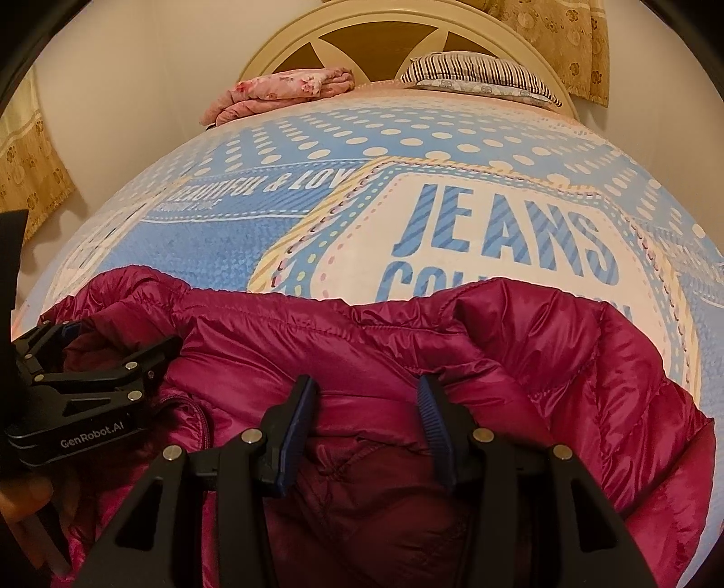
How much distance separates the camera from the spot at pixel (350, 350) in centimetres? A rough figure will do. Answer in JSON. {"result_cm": 11}
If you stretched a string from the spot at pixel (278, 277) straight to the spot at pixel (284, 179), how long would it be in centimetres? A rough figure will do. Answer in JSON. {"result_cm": 17}
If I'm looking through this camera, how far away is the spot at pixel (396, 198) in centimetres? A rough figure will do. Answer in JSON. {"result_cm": 22}
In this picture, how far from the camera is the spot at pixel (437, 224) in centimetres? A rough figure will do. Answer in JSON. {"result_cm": 19}
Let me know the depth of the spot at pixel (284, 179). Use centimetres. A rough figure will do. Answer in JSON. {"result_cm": 27}
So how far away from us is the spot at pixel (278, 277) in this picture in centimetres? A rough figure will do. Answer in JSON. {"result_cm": 17}
